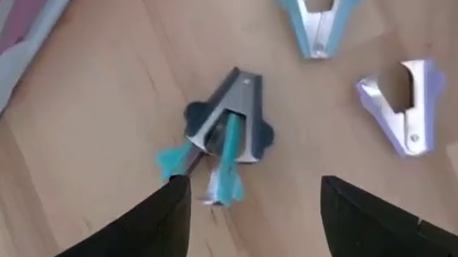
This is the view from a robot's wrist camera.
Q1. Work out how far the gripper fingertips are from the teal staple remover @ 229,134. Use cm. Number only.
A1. 9.5

